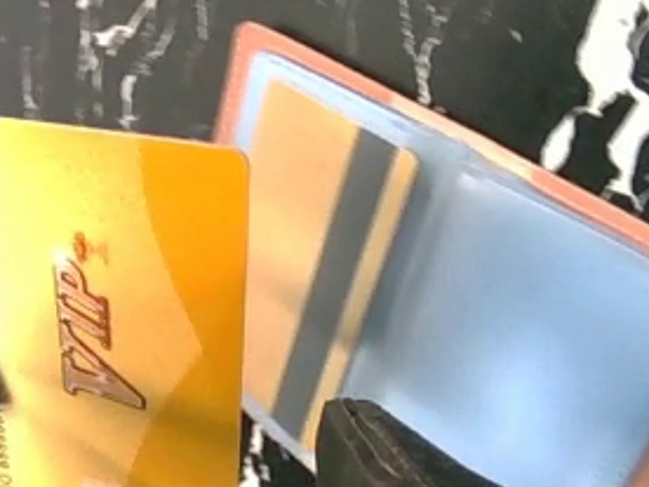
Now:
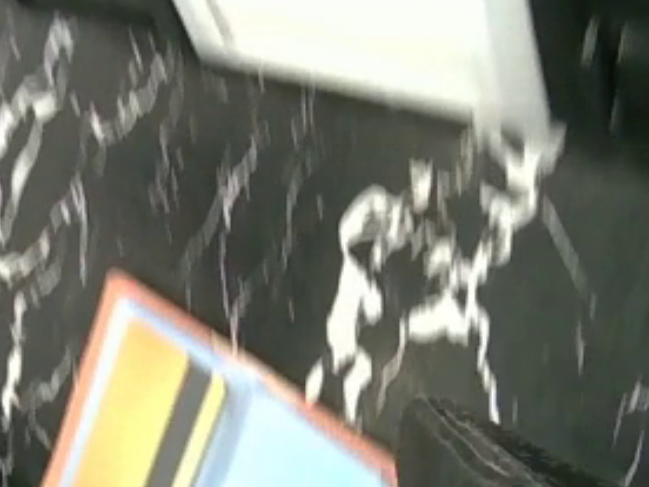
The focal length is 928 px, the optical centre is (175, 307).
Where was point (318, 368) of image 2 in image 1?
[565, 121]
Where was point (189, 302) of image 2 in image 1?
[353, 43]
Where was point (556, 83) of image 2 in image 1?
out of view
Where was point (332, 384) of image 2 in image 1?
[590, 143]
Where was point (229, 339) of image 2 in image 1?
[416, 96]
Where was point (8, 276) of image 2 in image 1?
[110, 44]
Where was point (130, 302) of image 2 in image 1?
[269, 61]
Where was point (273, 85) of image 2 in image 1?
out of view
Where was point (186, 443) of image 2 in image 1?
[361, 246]
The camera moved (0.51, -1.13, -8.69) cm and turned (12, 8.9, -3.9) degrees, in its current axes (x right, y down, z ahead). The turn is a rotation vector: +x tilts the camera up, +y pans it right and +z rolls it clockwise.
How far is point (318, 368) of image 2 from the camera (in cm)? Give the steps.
In image 1: (565, 121)
Lens distortion: small
Without the rotation = (565, 121) rotated by (-12, -8.9, 3.9) degrees = (404, 343)
Shift in x = 404 - 318 = 86 px
Pixels from centre = 404 - 175 = 229 px
Depth = (focal length * move right - pixels from centre * move ahead) / shift = (928 * 0.51 - 229 * (-8.69)) / 86 = (473.28 - (-1990.01)) / 86 = 2463.29 / 86 = 28.6 cm
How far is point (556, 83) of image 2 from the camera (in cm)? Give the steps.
In image 1: out of view, so can't triangulate
Depth ~ 18.7 cm
